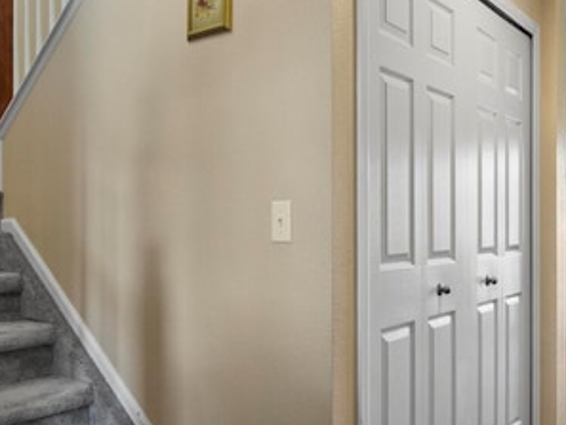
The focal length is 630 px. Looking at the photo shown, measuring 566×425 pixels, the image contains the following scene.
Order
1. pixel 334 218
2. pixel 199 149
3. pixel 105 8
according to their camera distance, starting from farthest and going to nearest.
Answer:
pixel 105 8 > pixel 199 149 > pixel 334 218

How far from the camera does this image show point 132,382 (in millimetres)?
2211

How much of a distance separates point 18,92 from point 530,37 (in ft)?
7.91

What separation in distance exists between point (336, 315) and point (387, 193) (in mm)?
481

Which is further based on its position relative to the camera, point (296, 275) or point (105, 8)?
point (105, 8)

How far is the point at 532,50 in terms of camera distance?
3148 millimetres

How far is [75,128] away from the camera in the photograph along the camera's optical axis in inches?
98.0

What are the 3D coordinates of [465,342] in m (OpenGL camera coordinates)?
(0.72, -0.51, -2.48)

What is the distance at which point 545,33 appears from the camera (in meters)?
3.22

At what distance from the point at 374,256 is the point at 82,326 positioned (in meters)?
1.18

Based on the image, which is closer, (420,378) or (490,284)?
(420,378)

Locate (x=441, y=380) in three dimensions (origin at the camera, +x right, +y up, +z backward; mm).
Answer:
(574, -611, -2293)

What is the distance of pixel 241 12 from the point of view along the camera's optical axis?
6.30ft

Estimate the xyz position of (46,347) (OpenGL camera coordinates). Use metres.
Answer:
(-0.92, -0.53, -2.43)

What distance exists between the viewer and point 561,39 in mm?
3240

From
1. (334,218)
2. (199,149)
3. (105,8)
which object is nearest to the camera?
(334,218)

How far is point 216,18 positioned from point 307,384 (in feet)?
3.69

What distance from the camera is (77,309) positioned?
7.99ft

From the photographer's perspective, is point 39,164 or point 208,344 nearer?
point 208,344

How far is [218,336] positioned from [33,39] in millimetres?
1729

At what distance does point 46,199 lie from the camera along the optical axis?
2.60m

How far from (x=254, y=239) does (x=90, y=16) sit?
1.20 metres

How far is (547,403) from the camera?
3145 millimetres
